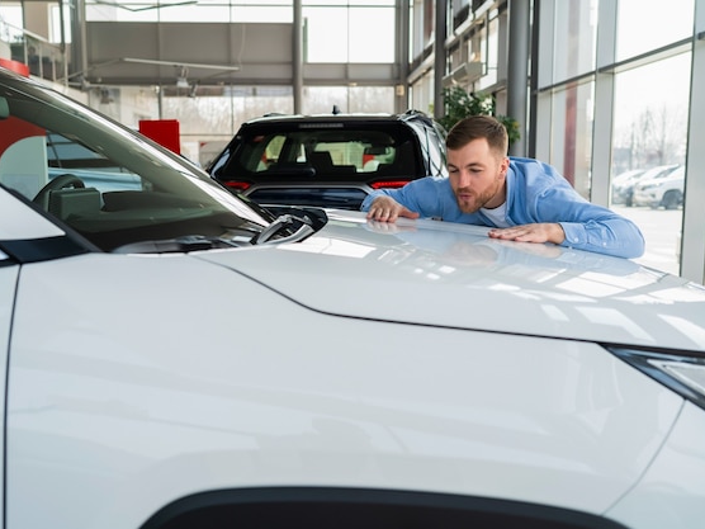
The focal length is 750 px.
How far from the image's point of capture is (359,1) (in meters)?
21.5

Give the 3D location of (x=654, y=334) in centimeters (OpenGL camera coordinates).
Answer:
(45, -10, -112)

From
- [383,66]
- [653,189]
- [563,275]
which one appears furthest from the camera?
[383,66]

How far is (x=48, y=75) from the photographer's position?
48.1 feet

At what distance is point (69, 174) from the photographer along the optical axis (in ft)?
7.01

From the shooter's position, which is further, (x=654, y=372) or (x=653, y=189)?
(x=653, y=189)

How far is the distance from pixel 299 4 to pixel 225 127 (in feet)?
13.7

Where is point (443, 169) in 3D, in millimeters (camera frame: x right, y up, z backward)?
(588, 617, -4847)

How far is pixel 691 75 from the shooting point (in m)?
6.80

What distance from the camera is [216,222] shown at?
1500mm

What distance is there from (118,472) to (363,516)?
0.33 meters

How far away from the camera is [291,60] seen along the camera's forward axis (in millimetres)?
21503

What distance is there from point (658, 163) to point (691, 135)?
40.0 inches

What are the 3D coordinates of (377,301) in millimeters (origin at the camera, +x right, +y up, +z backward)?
(37, -55, -1107)

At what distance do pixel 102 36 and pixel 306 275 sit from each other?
22099 mm

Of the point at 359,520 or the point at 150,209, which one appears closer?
the point at 359,520

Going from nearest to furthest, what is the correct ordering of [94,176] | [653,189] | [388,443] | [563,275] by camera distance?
[388,443]
[563,275]
[94,176]
[653,189]

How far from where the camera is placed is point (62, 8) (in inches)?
806

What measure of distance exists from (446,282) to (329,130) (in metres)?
3.70

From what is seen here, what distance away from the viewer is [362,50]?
21.8m

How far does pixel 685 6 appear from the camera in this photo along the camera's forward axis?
7010mm

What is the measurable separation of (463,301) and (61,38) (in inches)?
868

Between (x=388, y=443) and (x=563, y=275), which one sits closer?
(x=388, y=443)
